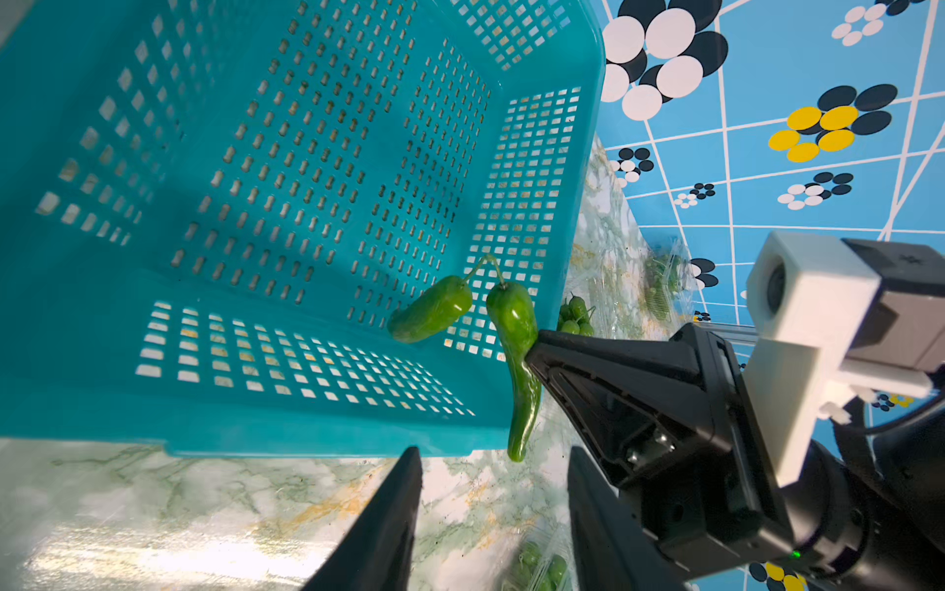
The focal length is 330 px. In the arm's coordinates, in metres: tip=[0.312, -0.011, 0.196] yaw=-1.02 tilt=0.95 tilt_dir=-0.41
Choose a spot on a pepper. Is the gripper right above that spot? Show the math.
Pepper: pixel (510, 309)
Where the gripper would land: (331, 392)
Gap right in the picture ≈ 0.060 m
Gap up in the picture ≈ 0.038 m
Picture right, in the arm's axes = (cos(yaw), sin(yaw)) = (cos(-1.02), sin(-1.02)) = (0.523, -0.852)
Picture up, in the arm's axes = (-sin(yaw), cos(yaw)) = (0.852, 0.523)
Move = gap right × picture right + gap up × picture up = 0.060 × (0.523, -0.852) + 0.038 × (0.852, 0.523) = (0.064, -0.031) m
Goal = tip + move = (0.312, -0.011) + (0.064, -0.031) = (0.376, -0.042) m
Distance to move = √(0.064² + (-0.031)²) = 0.071 m
Lined up (within 0.02 m)? 0.071 ≥ 0.02, so no
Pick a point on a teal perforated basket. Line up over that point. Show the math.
Teal perforated basket: pixel (261, 163)
Where the gripper would land: (331, 392)
Gap right in the picture ≈ -0.008 m
Gap up in the picture ≈ 0.124 m
Picture right, in the arm's axes = (cos(yaw), sin(yaw)) = (cos(-1.02), sin(-1.02)) = (0.523, -0.852)
Picture up, in the arm's axes = (-sin(yaw), cos(yaw)) = (0.852, 0.523)
Move = gap right × picture right + gap up × picture up = -0.008 × (0.523, -0.852) + 0.124 × (0.852, 0.523) = (0.101, 0.072) m
Goal = tip + move = (0.312, -0.011) + (0.101, 0.072) = (0.413, 0.061) m
Distance to move = √(0.101² + 0.072²) = 0.124 m
Lined up before moving (within 0.02 m)? 0.124 ≥ 0.02, so no
